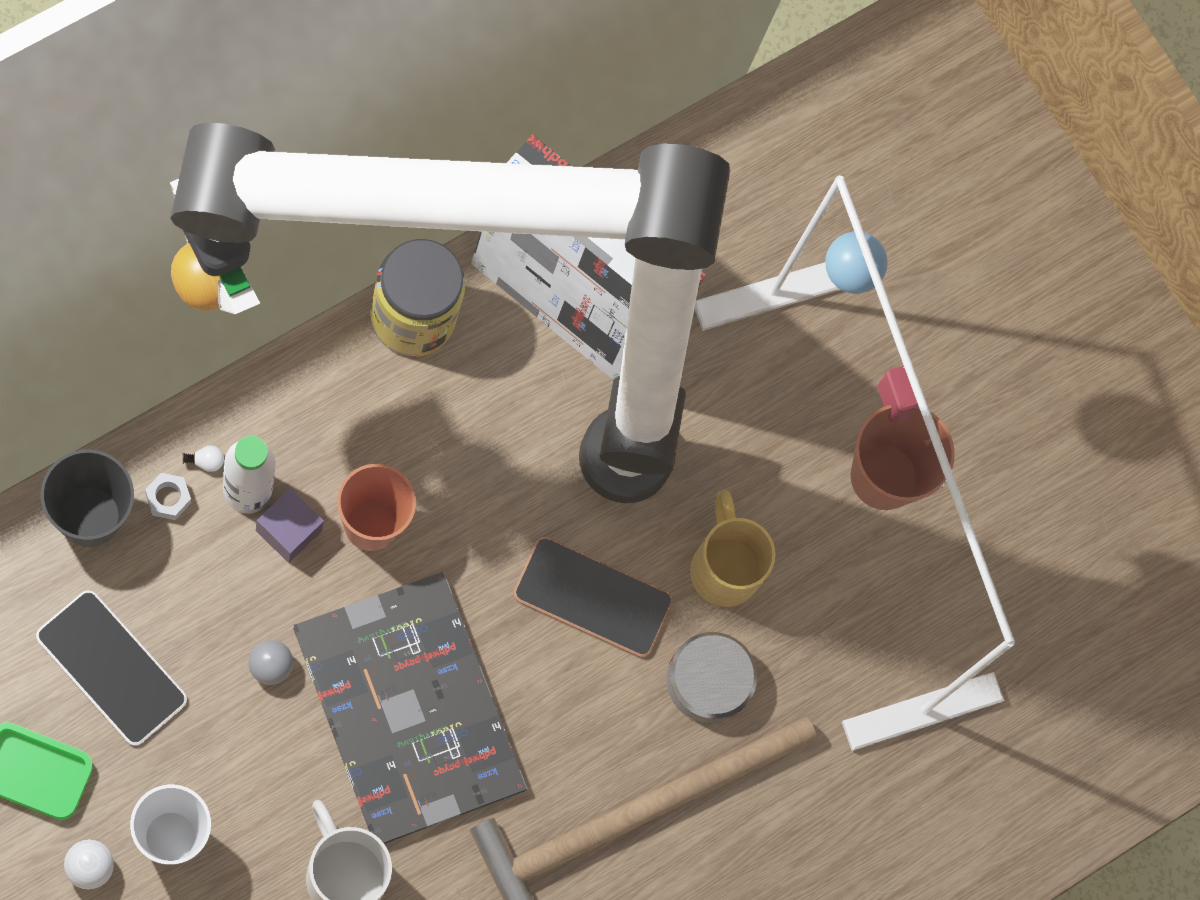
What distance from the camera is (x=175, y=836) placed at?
124.33 inches

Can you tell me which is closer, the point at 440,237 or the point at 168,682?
the point at 168,682

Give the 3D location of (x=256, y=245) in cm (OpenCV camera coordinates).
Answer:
(-37.7, -22.5, 367.8)

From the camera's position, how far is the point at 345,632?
3215 millimetres

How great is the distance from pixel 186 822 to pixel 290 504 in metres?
0.32

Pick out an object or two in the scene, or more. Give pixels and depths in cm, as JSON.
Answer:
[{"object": "plug", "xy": [897, 394], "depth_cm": 299.2}, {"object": "cup", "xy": [898, 460], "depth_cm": 309.6}]

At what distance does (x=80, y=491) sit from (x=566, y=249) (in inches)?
21.06

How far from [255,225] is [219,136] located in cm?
7.7

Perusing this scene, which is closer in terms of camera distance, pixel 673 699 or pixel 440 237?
pixel 673 699

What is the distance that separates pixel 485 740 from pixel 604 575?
0.664 ft

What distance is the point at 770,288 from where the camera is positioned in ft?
11.02

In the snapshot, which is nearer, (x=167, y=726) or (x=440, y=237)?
(x=167, y=726)

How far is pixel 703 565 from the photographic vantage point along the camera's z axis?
3.21 metres

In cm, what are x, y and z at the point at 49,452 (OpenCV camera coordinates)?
(-65.4, 0.3, 397.7)

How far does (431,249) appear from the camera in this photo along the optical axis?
10.489 feet

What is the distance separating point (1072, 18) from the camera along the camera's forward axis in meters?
3.29

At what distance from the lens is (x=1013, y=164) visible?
3436 millimetres

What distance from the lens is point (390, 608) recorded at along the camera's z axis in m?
3.23
